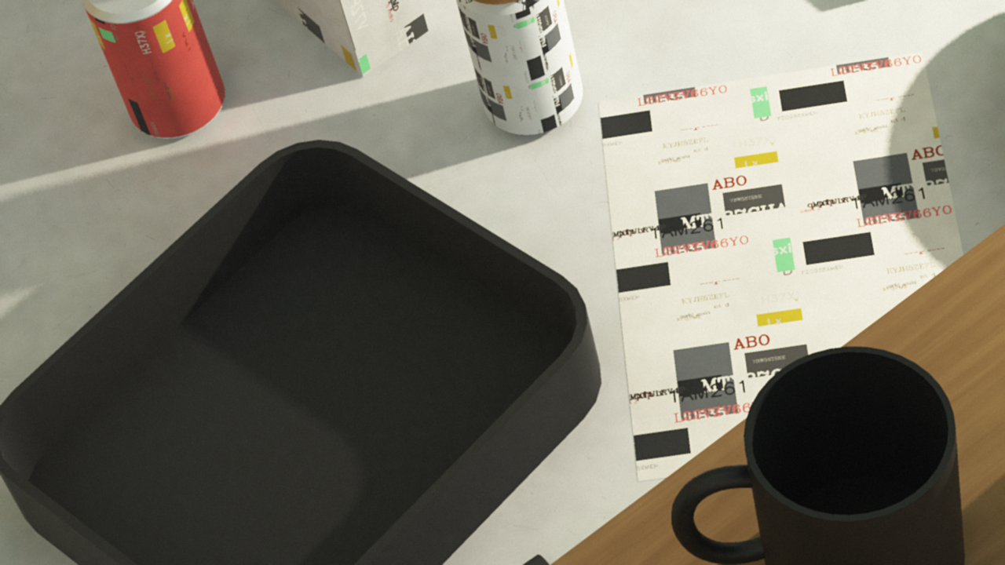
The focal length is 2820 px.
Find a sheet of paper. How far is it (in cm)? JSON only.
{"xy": [765, 233], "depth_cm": 173.8}
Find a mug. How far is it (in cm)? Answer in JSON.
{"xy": [842, 463], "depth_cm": 126.9}
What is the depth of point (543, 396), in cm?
162.7
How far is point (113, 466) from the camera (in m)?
1.709
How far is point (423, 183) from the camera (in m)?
1.809
